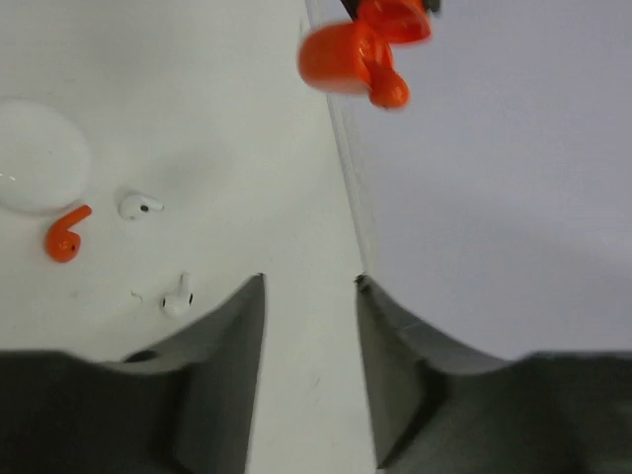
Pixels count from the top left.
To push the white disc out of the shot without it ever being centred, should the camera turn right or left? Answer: right
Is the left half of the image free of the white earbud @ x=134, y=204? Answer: no
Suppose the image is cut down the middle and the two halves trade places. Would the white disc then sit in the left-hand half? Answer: no
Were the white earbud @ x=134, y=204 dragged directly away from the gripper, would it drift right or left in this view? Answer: left
